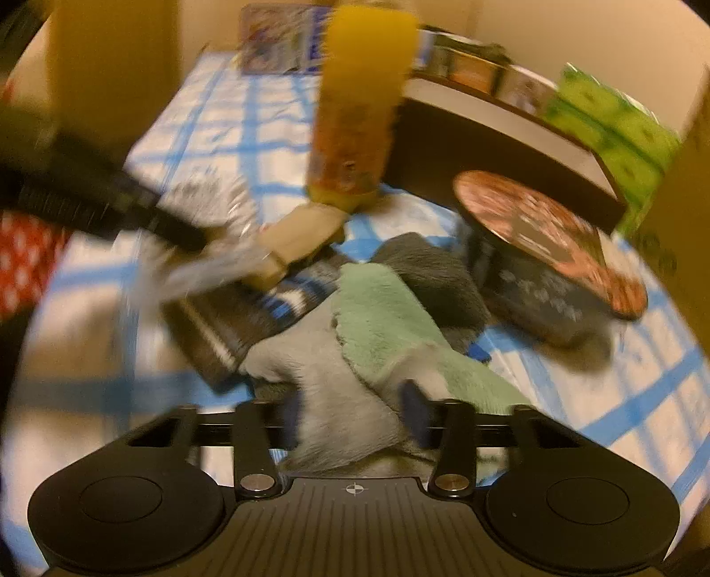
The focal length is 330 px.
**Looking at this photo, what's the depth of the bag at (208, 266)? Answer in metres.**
0.172

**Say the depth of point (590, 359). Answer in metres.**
0.268

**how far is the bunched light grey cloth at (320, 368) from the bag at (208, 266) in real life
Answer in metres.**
0.084

